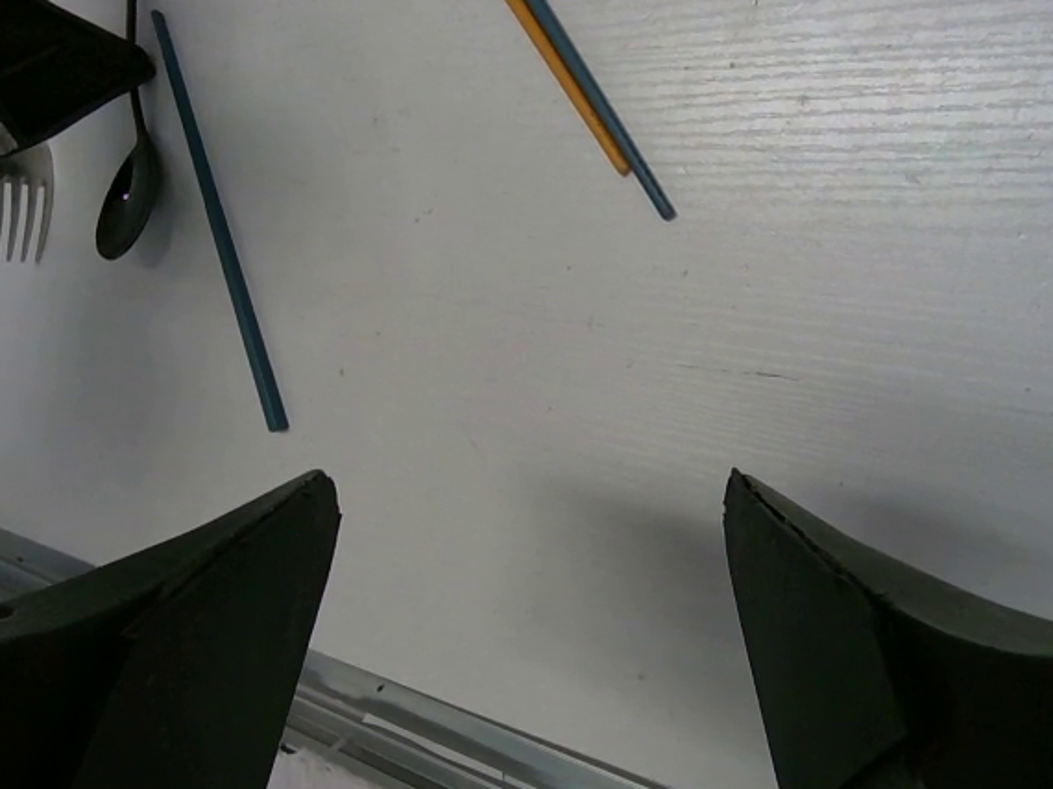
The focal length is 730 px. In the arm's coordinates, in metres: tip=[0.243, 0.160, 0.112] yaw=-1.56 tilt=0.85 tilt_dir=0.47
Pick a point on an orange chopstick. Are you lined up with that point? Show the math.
Orange chopstick: pixel (556, 69)
Going straight down, the gripper lands at: (679, 418)
Error right in the image ≈ -0.044 m
Error up in the image ≈ 0.113 m
Image right, in the arm's axes = (cos(yaw), sin(yaw)) = (cos(-1.56), sin(-1.56)) = (0.011, -1.000)
Image up, in the arm's axes = (-sin(yaw), cos(yaw)) = (1.000, 0.011)
Move = error right × image right + error up × image up = -0.044 × (0.011, -1.000) + 0.113 × (1.000, 0.011) = (0.113, 0.045) m
Goal = tip + move = (0.243, 0.160) + (0.113, 0.045) = (0.356, 0.205) m
Distance to move = √(0.113² + 0.045²) = 0.122 m
Lined up (within 0.02 m)? 0.122 ≥ 0.02, so no
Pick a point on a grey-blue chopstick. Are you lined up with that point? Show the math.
Grey-blue chopstick: pixel (241, 300)
Going straight down, the gripper lands at: (679, 418)
Error right in the image ≈ -0.196 m
Error up in the image ≈ 0.037 m
Image right, in the arm's axes = (cos(yaw), sin(yaw)) = (cos(-1.56), sin(-1.56)) = (0.011, -1.000)
Image up, in the arm's axes = (-sin(yaw), cos(yaw)) = (1.000, 0.011)
Move = error right × image right + error up × image up = -0.196 × (0.011, -1.000) + 0.037 × (1.000, 0.011) = (0.035, 0.196) m
Goal = tip + move = (0.243, 0.160) + (0.035, 0.196) = (0.278, 0.356) m
Distance to move = √(0.035² + 0.196²) = 0.199 m
Lined up (within 0.02 m)? 0.199 ≥ 0.02, so no
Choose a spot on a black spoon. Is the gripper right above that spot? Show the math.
Black spoon: pixel (130, 198)
Going straight down, the gripper lands at: (679, 418)
Error right in the image ≈ -0.239 m
Error up in the image ≈ 0.080 m
Image right, in the arm's axes = (cos(yaw), sin(yaw)) = (cos(-1.56), sin(-1.56)) = (0.011, -1.000)
Image up, in the arm's axes = (-sin(yaw), cos(yaw)) = (1.000, 0.011)
Move = error right × image right + error up × image up = -0.239 × (0.011, -1.000) + 0.080 × (1.000, 0.011) = (0.077, 0.240) m
Goal = tip + move = (0.243, 0.160) + (0.077, 0.240) = (0.320, 0.400) m
Distance to move = √(0.077² + 0.240²) = 0.252 m
Lined up (within 0.02 m)? 0.252 ≥ 0.02, so no
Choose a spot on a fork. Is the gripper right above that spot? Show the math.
Fork: pixel (28, 170)
Going straight down, the gripper lands at: (679, 418)
Error right in the image ≈ -0.338 m
Error up in the image ≈ 0.101 m
Image right, in the arm's axes = (cos(yaw), sin(yaw)) = (cos(-1.56), sin(-1.56)) = (0.011, -1.000)
Image up, in the arm's axes = (-sin(yaw), cos(yaw)) = (1.000, 0.011)
Move = error right × image right + error up × image up = -0.338 × (0.011, -1.000) + 0.101 × (1.000, 0.011) = (0.097, 0.339) m
Goal = tip + move = (0.243, 0.160) + (0.097, 0.339) = (0.340, 0.499) m
Distance to move = √(0.097² + 0.339²) = 0.353 m
Lined up (within 0.02 m)? 0.353 ≥ 0.02, so no
